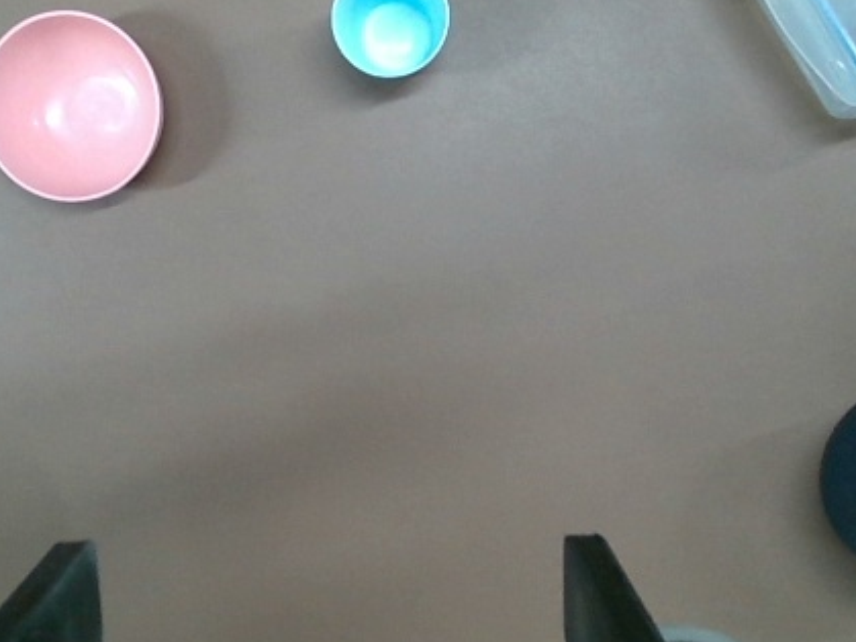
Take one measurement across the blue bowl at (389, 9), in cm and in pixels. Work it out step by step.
Physical size ≈ 8.2 cm
Edge pixels: (331, 17), (448, 17)
Apparent size = 448 − 331 = 117 px
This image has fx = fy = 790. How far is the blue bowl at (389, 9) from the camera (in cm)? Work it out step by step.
Depth = focal length × physical size ÷ apparent size = 790 × 8.2 ÷ 117 = 55.4 cm
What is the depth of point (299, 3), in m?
0.598
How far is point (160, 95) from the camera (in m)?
0.612
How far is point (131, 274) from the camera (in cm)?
62.8
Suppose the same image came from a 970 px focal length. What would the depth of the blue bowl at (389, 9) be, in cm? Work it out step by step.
Depth = focal length × physical size ÷ apparent size = 970 × 8.2 ÷ 117 = 68.0 cm
